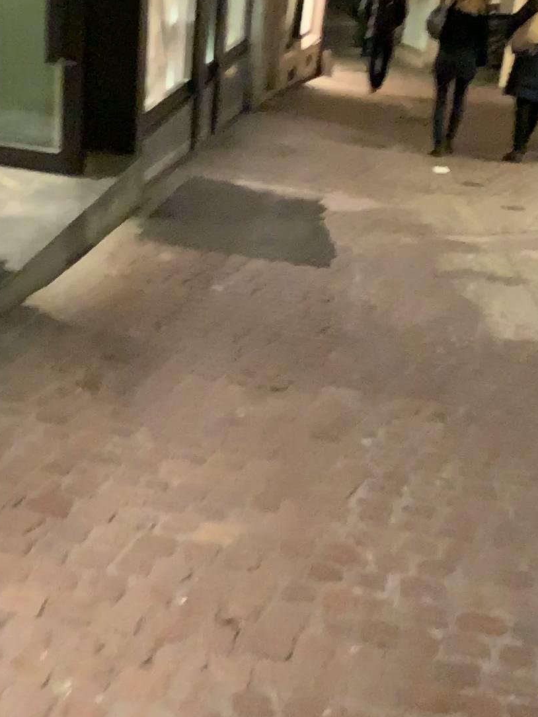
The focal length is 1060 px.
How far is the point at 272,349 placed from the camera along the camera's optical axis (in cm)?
399

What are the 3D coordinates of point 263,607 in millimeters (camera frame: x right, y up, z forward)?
(-13, -540, 2260)

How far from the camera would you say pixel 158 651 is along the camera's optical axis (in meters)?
2.06

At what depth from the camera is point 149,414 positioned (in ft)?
10.6

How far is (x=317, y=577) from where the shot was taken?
2.42 m

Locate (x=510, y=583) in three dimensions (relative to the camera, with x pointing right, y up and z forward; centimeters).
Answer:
(59, -54, 253)

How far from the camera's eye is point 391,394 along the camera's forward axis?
3726 millimetres

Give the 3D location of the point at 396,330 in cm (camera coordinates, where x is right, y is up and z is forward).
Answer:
(54, 12, 449)

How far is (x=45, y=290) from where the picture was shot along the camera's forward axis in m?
4.25

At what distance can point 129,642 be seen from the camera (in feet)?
6.81

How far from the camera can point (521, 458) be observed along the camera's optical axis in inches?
131

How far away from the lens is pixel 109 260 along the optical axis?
190 inches
